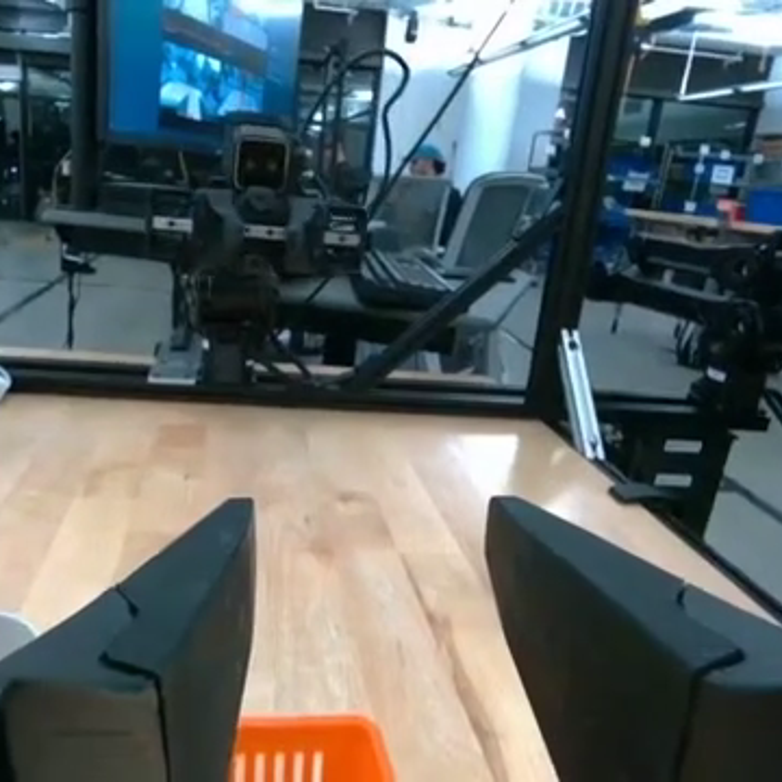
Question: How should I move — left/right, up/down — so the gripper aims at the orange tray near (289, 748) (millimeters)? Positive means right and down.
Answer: [-15, 152]

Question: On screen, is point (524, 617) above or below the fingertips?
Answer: below

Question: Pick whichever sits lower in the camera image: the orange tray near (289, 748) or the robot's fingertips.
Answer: the orange tray near (289, 748)

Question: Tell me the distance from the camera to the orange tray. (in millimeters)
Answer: 256

